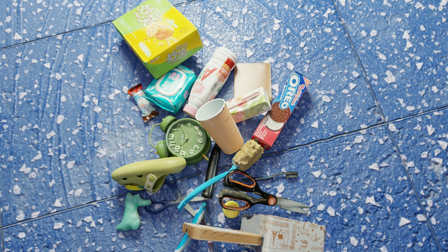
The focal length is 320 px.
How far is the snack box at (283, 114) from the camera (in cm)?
81.9
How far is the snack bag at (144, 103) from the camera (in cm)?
85.2
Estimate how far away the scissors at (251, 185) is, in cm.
74.5
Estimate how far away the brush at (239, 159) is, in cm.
75.5
